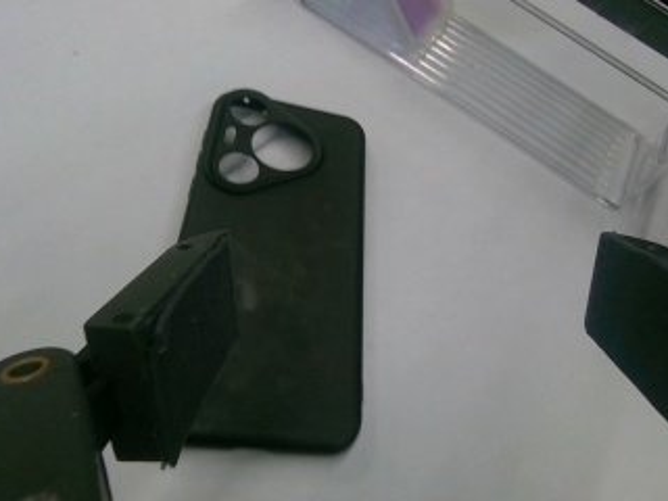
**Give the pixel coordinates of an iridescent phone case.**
I don't see the iridescent phone case anywhere in the frame.

**distance camera the point at (666, 445)
[centimeters]**
20 cm

**Looking at this photo, what's the depth of the black phone in centimeters?**
19 cm

